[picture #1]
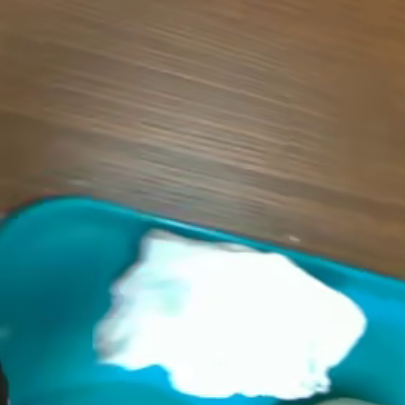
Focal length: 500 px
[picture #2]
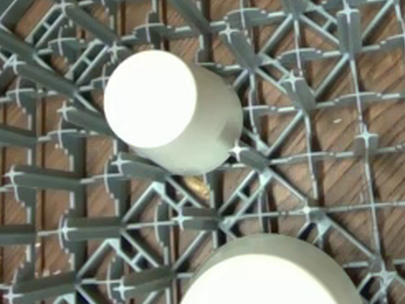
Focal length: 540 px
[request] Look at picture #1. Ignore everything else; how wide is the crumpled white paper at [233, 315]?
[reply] 8.8 cm.
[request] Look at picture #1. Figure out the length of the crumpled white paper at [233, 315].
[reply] 13.2 cm.
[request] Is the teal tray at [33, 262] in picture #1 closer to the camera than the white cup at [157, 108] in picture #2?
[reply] Yes.
